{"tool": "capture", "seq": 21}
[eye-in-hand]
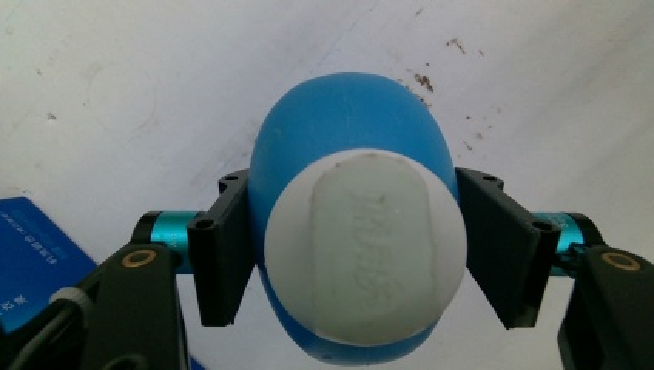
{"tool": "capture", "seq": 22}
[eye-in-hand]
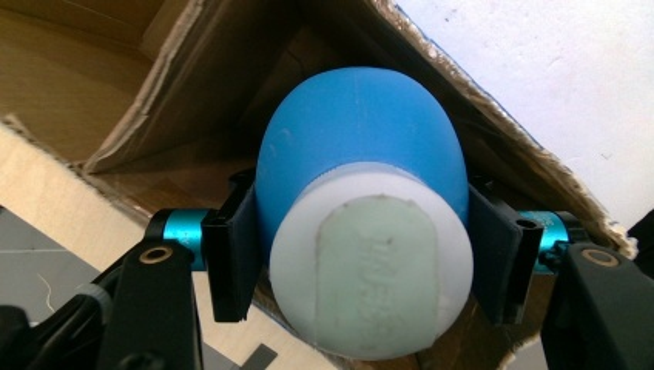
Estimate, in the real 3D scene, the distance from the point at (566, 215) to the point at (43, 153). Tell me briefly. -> Roughly 6.0 in.
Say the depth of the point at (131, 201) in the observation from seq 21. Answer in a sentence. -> The camera is 9.7 in from the point at (131, 201) in the observation from seq 21.
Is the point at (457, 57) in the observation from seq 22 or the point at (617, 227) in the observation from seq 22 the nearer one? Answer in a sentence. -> The point at (617, 227) in the observation from seq 22 sits closer.
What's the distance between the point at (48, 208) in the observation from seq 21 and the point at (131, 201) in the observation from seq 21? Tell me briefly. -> Roughly 2.5 in.
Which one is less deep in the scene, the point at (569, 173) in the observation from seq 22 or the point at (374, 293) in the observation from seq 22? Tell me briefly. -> Closer: the point at (374, 293) in the observation from seq 22
